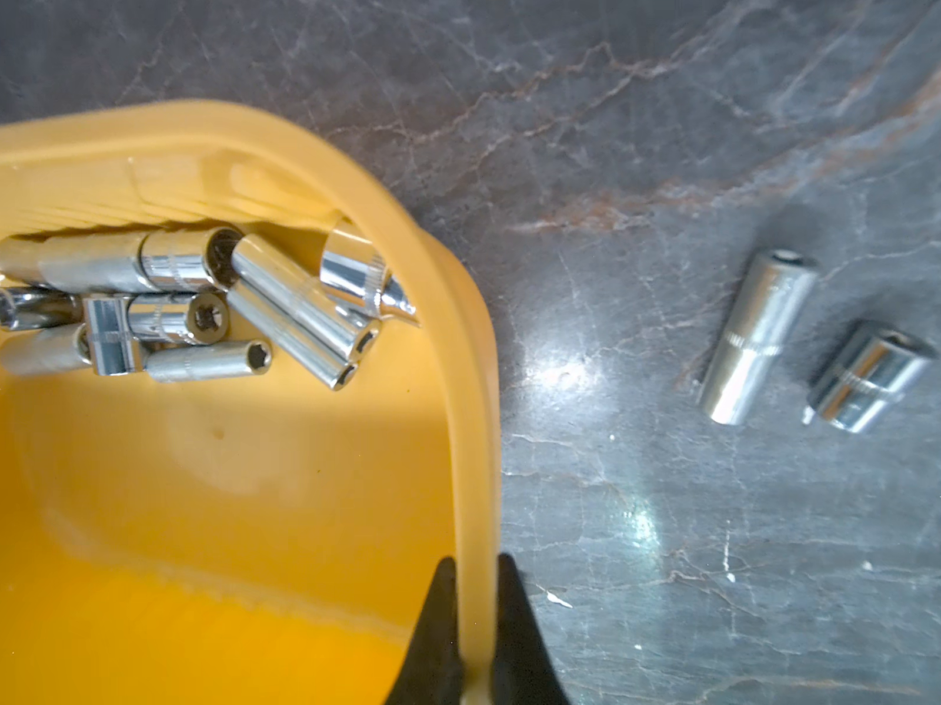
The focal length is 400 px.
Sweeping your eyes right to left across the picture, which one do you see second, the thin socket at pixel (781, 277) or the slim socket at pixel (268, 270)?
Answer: the slim socket
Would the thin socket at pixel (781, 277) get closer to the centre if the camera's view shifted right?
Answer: yes
